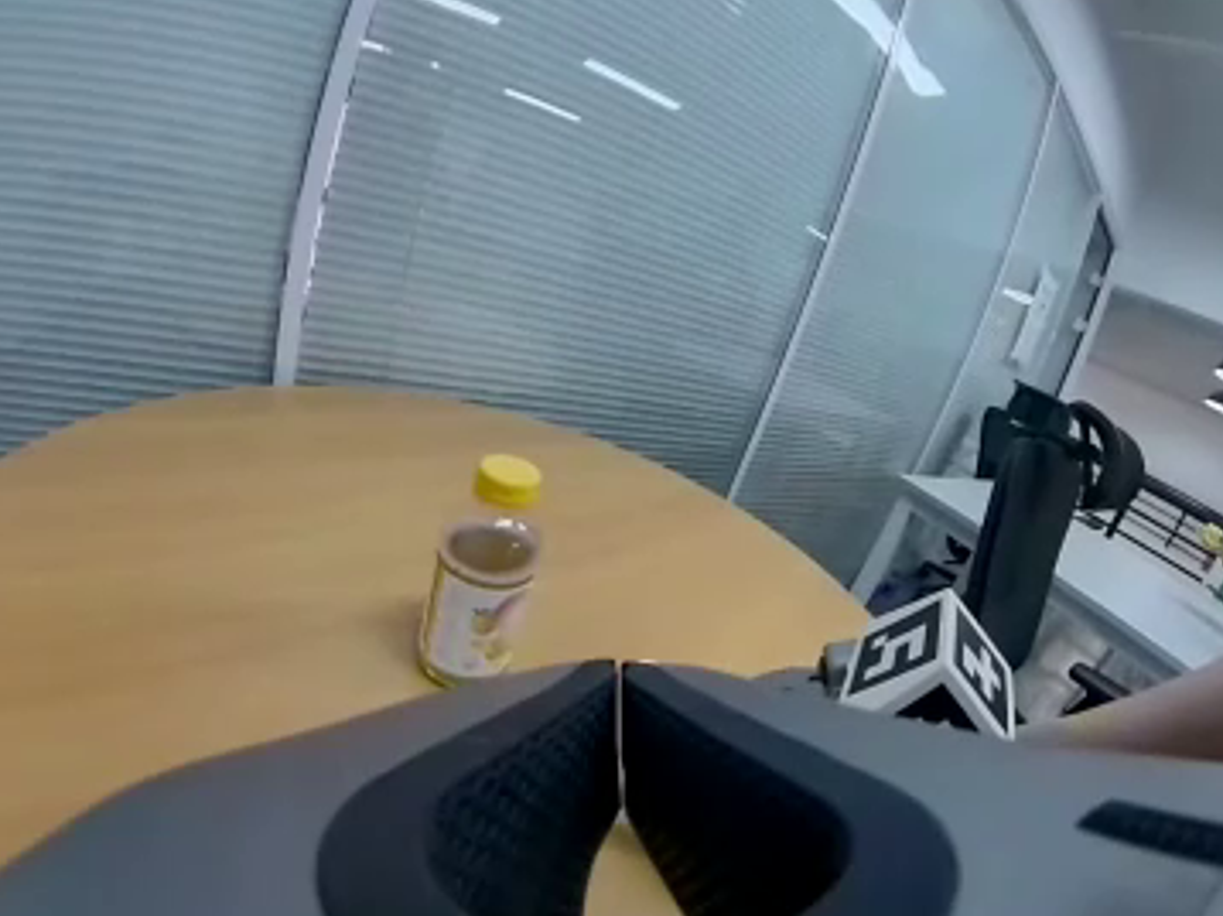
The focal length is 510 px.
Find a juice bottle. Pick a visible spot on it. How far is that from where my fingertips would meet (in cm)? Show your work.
Where the fingertips would meet: pixel (655, 652), depth ≈ 11.0 cm
Juice bottle: pixel (490, 551), depth ≈ 31.3 cm
Ahead = object depth - fingertip depth = 31.3 - 11.0 = 20.3 cm
Right of the fingertips ≈ -9.0 cm
Down from the fingertips ≈ 3.2 cm
Straight-line distance = sqrt(ahead^2 + right^2 + down^2) = sqrt(20.3^2 + (-9.0)^2 + 3.2^2) = 22.4 cm
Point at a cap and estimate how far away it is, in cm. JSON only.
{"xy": [510, 483], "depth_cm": 30.7}
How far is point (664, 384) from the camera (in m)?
1.15
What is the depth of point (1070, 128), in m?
1.67
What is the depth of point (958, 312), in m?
1.68
